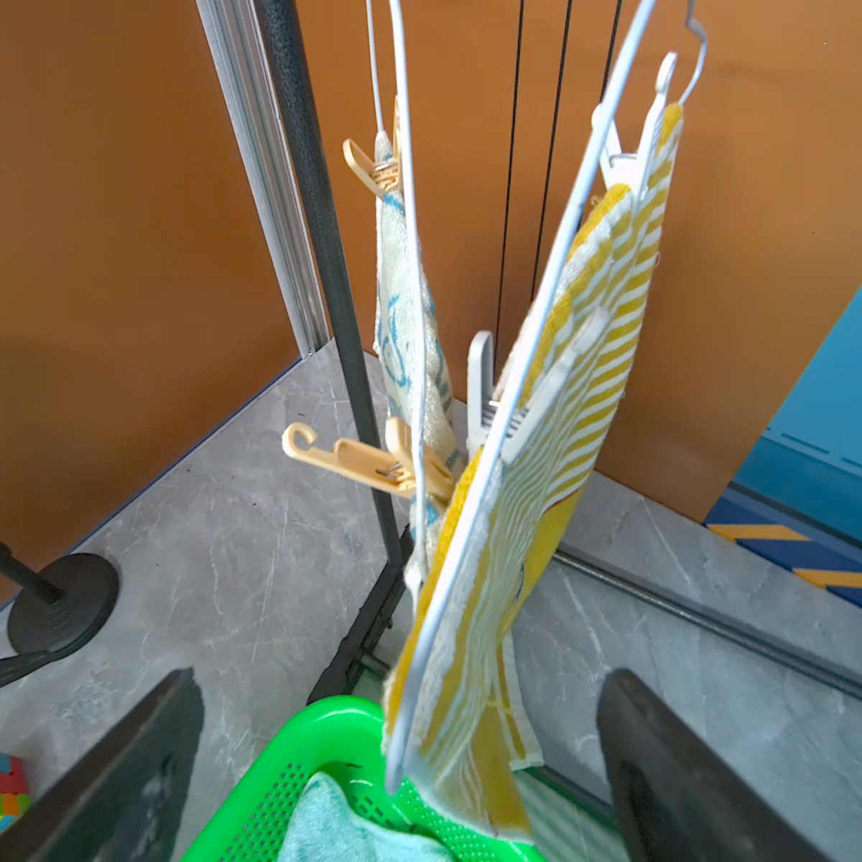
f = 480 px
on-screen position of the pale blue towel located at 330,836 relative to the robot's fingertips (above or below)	Below
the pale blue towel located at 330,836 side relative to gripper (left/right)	Left
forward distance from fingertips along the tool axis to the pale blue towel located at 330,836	5.5 in
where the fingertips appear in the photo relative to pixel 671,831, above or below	Above
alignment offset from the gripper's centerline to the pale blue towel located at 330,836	Left: 2.2 in; down: 13.8 in
